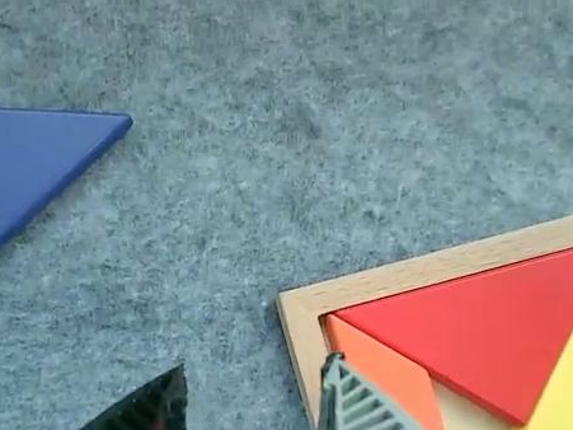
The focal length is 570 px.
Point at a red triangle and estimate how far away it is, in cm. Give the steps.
Pixel: (489, 332)
Edges: (473, 275), (512, 423)
Span in the image = √((512 − 473)² + (423 − 275)²) = 153 px
Real span ≈ 4.7 cm
Depth = focal length × real span / span in the image = 570 × 4.7 / 153 = 17.5 cm
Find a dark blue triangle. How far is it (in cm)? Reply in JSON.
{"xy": [29, 153], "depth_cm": 17.2}
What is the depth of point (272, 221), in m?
0.19
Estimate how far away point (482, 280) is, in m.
0.18
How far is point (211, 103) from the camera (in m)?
0.19
